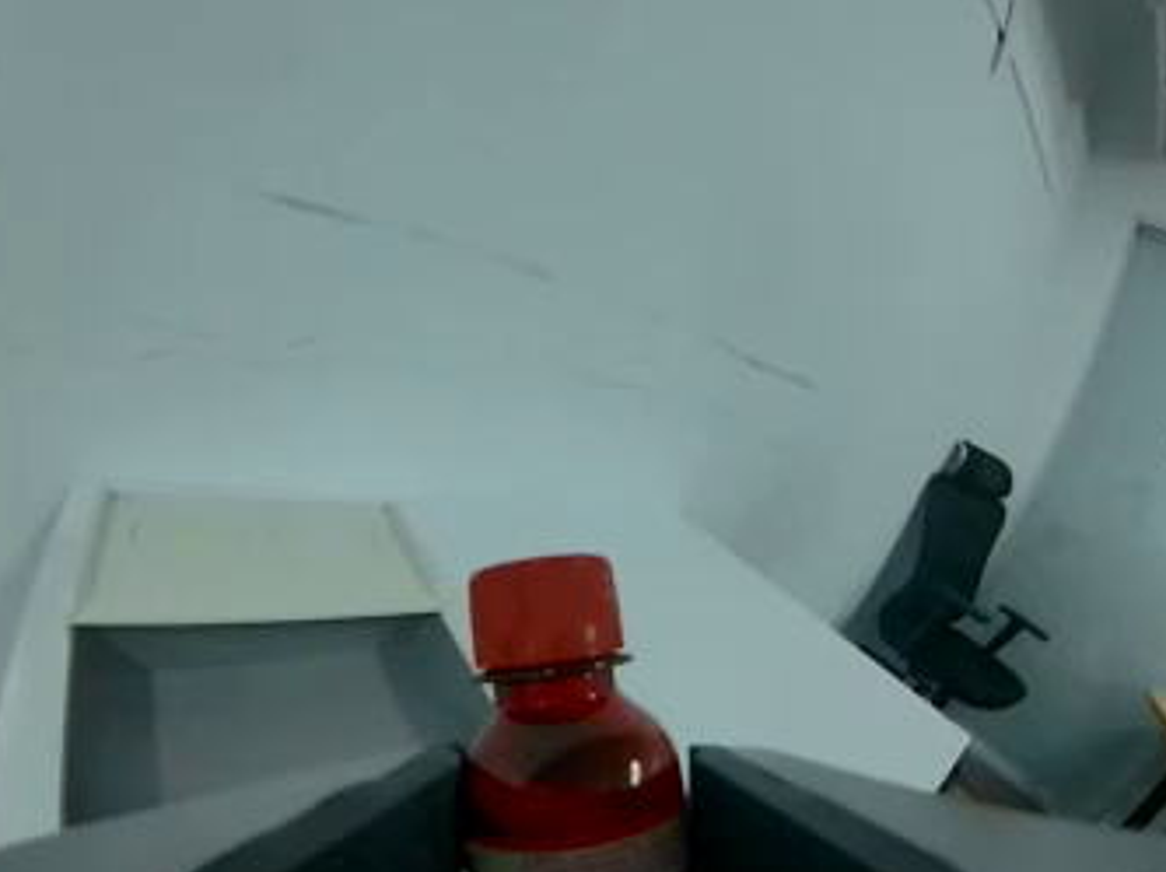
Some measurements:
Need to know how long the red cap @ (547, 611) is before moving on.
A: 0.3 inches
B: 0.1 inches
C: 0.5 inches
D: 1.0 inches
D: 1.0 inches
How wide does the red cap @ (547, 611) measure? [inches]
0.7 inches
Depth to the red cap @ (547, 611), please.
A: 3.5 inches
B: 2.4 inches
A: 3.5 inches
